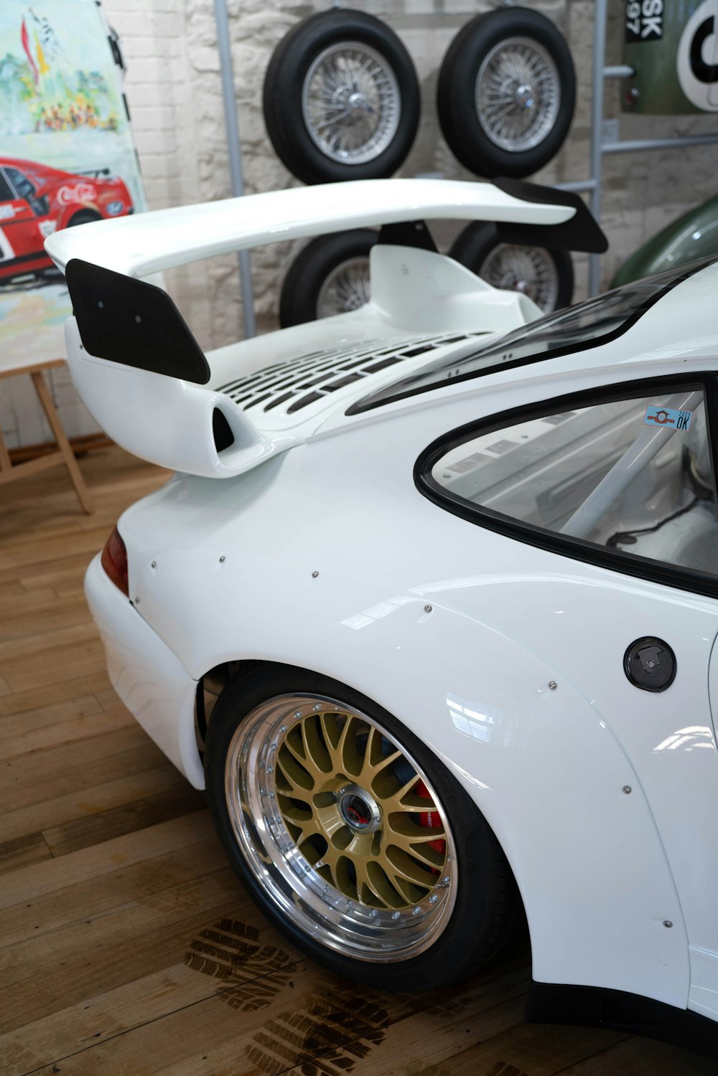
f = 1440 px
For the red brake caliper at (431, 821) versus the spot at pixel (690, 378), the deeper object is the red brake caliper at (431, 821).
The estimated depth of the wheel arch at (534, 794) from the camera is 216 cm.
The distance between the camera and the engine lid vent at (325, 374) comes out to 289 cm.
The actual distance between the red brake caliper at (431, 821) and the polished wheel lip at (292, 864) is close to 34 cm.
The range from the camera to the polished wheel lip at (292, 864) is 263 cm.
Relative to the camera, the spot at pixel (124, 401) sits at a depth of 269 cm.
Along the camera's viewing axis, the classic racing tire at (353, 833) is 255 cm out.
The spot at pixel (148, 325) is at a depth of 252 cm.
